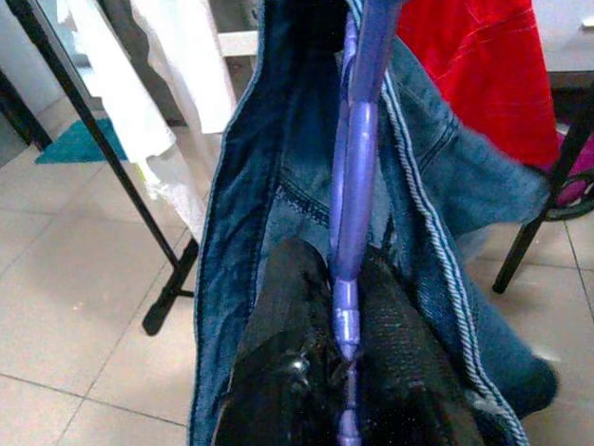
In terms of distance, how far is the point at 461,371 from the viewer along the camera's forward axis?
72mm

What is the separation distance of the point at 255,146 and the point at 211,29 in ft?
1.178

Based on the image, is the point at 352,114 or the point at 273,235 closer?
the point at 352,114

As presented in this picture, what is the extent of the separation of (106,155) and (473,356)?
32.79 inches

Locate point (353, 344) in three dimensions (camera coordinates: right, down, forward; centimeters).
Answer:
(1.0, 2.1, 6.6)

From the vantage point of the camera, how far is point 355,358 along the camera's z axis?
0.064 meters

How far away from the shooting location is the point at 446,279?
77 millimetres

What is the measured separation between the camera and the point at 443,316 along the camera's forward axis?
0.077 meters

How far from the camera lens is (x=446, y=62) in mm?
417

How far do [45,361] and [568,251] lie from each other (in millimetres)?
1259

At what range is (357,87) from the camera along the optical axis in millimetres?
64

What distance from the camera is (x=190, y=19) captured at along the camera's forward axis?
17.69 inches

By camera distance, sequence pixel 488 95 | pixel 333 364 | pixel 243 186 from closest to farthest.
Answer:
pixel 333 364, pixel 243 186, pixel 488 95

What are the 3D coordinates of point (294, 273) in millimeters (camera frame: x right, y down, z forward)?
(-1, 9, 72)

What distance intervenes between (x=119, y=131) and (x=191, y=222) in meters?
0.217

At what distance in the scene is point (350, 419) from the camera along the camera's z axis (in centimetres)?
6.2

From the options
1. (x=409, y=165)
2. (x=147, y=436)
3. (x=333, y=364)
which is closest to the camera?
(x=333, y=364)

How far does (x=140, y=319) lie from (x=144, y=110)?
57.8 cm

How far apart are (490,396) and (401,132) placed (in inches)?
2.17

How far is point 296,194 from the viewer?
0.156 m

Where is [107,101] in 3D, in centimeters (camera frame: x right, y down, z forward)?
(-28.5, -18.3, 57.4)

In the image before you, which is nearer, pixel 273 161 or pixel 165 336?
pixel 273 161

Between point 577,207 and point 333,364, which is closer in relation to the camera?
point 333,364
